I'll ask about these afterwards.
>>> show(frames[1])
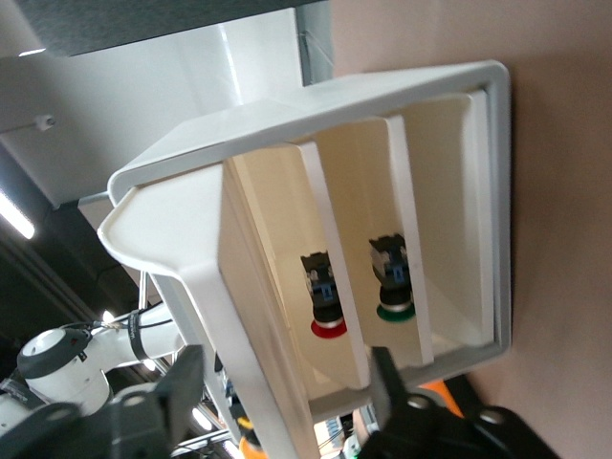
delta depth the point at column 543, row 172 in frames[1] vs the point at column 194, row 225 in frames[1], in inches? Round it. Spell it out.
Four inches.
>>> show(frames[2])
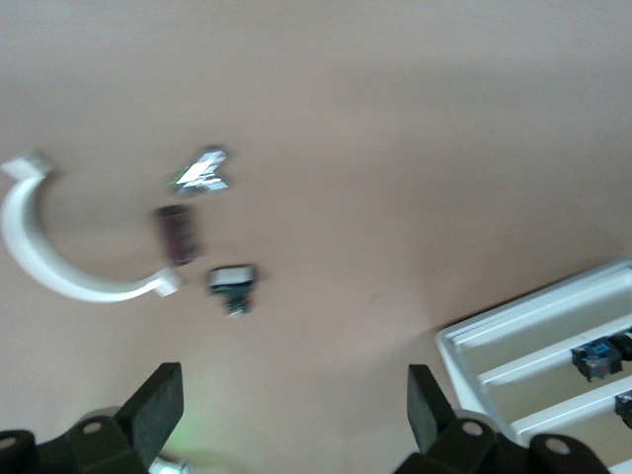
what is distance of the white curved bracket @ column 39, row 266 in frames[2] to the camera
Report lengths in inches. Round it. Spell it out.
Sixteen inches.
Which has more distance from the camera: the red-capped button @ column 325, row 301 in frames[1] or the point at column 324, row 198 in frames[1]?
The red-capped button @ column 325, row 301 in frames[1].
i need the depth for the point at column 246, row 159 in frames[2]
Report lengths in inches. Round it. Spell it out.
Sixteen inches.
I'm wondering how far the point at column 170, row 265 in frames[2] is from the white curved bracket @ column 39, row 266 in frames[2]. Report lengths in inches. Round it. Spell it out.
Five inches.
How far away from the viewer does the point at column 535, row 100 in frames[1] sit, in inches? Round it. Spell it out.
Ten inches.
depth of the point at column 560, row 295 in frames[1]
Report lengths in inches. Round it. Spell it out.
Eleven inches.
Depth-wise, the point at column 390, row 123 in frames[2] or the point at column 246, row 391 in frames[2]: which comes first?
The point at column 390, row 123 in frames[2].
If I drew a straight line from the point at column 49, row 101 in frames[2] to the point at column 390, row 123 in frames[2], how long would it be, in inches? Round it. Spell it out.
Thirteen inches.
